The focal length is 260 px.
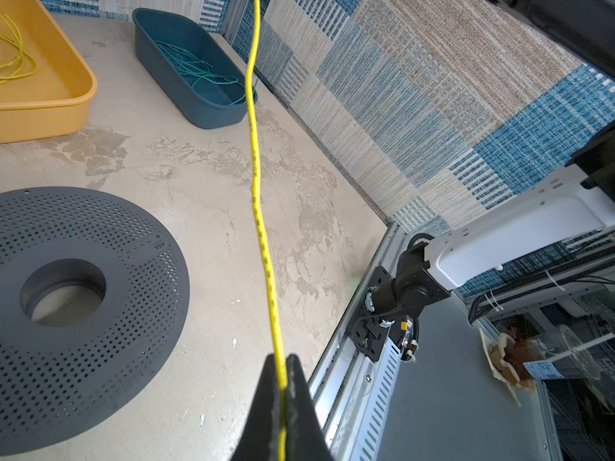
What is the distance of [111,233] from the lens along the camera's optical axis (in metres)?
0.240

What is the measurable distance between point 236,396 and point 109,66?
1.780 ft

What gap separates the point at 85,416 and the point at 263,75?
2.711 feet

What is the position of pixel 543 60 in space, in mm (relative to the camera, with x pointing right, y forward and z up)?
(426, 502, 289)

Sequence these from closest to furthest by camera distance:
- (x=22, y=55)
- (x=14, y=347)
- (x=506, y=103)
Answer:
(x=14, y=347), (x=22, y=55), (x=506, y=103)

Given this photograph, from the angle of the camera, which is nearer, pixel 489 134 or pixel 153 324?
pixel 153 324

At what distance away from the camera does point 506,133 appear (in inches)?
22.39

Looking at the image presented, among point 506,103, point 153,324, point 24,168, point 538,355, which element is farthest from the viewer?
point 538,355

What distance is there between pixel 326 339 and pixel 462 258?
0.226 meters

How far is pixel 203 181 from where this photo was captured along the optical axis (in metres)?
0.425

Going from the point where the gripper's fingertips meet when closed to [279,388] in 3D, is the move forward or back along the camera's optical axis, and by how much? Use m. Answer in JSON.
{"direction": "back", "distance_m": 0.019}

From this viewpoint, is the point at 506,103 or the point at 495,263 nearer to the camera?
the point at 495,263

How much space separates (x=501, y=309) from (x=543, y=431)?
0.249 m

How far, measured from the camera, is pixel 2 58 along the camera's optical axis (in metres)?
0.313

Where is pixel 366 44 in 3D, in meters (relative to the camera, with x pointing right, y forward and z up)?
(0.137, 0.617, 0.414)

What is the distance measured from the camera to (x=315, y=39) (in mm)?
663

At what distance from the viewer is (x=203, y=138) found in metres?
0.472

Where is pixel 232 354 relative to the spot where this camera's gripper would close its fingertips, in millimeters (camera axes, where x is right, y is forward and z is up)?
(-86, 227, -98)

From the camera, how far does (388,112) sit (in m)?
0.655

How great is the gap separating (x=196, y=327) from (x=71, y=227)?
0.166 metres

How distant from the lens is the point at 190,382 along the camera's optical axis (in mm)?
281

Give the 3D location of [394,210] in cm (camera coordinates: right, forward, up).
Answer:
(24.1, 75.5, 5.5)

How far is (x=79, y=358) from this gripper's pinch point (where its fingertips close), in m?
0.196

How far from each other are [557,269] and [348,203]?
0.477 meters

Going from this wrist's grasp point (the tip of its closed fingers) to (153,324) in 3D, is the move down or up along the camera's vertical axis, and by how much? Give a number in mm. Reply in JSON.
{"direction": "down", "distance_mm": 33}

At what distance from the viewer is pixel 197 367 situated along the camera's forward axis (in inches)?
11.49

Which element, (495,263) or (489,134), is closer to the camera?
(495,263)
